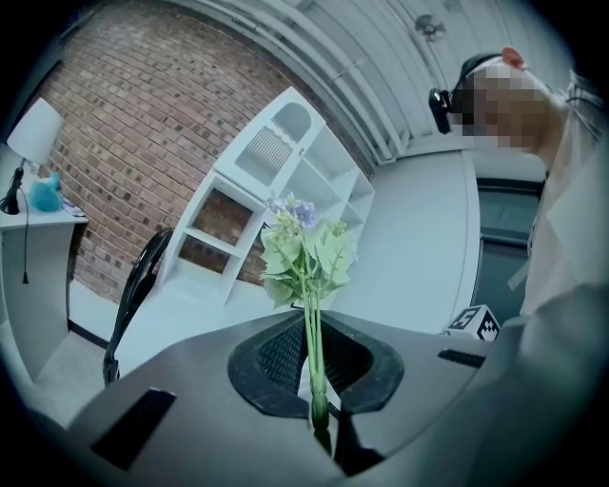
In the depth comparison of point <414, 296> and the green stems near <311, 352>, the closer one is the green stems near <311, 352>.
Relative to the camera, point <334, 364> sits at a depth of 8.0 centimeters.
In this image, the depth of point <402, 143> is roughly 123.5 centimeters.
